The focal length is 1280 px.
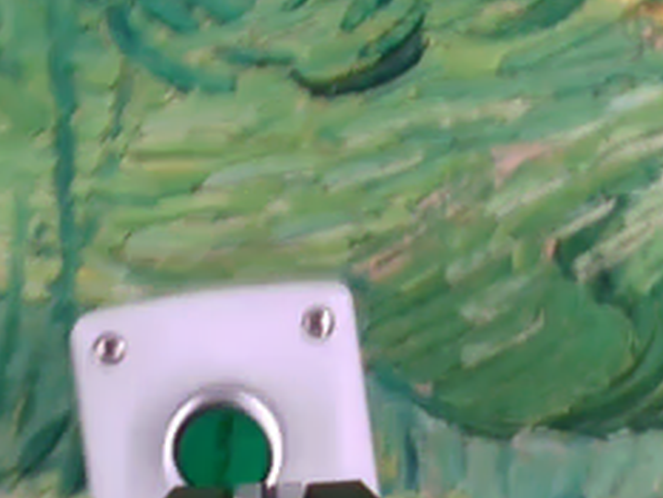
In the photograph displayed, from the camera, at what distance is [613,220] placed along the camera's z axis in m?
0.391

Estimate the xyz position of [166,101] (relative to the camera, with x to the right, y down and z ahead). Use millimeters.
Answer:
(-50, -45, 388)

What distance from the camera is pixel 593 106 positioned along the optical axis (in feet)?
1.277

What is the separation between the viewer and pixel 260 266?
15.37 inches

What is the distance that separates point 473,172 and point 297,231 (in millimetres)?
56

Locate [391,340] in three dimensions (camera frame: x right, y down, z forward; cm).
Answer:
(1.8, 2.8, 39.2)

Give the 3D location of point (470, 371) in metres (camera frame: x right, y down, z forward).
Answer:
(0.042, 0.037, 0.393)

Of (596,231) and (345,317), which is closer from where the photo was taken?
(345,317)

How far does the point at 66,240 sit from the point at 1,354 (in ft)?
0.132

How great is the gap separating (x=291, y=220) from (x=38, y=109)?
0.085 meters

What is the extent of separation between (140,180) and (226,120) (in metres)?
0.032

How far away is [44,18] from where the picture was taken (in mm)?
386

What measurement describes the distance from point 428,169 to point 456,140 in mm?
12

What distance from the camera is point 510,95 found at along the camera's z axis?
389mm

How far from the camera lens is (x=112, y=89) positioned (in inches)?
15.25

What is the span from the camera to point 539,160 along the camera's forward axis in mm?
390

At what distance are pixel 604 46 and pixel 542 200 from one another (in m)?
0.050

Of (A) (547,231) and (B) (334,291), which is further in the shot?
(A) (547,231)

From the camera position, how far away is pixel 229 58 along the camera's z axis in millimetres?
387

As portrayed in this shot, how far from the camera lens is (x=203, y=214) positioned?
390mm
